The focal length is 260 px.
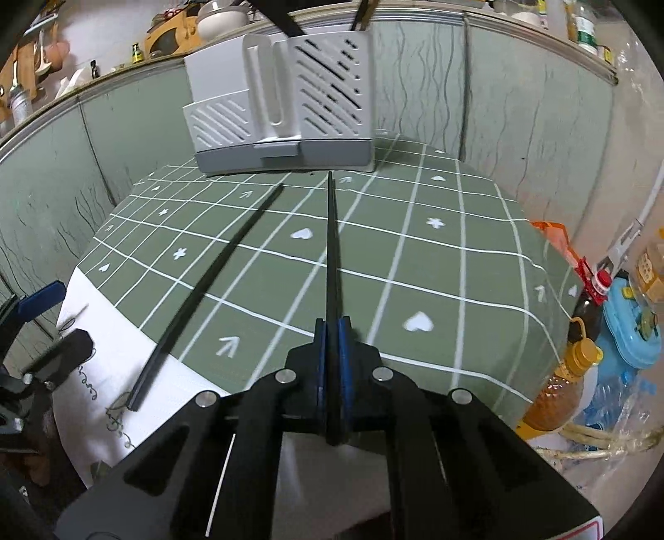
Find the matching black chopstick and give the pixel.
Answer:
[199,292]

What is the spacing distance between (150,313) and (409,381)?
0.17 meters

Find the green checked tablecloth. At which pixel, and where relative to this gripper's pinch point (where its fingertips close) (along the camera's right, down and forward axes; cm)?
[457, 258], offset (9.2, -4.2, 4.0)

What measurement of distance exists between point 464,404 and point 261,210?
0.720ft

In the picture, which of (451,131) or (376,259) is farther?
(451,131)

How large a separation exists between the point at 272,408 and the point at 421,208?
0.673ft

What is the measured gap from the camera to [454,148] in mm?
548

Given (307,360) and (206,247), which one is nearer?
(307,360)

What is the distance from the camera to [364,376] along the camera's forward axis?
0.08 meters

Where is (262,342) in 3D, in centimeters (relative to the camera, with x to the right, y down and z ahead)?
(-3.7, 4.2, 13.5)

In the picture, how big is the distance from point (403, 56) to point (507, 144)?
0.33 metres

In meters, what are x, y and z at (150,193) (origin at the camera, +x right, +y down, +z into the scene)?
(-0.274, -0.111, 0.312)

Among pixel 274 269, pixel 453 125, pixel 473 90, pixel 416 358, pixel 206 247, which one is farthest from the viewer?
pixel 453 125

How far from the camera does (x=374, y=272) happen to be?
16.5 centimetres

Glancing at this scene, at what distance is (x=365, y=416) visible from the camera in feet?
0.21

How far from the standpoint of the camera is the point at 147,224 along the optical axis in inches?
9.62

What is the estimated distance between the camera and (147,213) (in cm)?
26.7

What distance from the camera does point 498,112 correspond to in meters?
0.42

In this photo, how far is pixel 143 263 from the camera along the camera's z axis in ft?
0.63
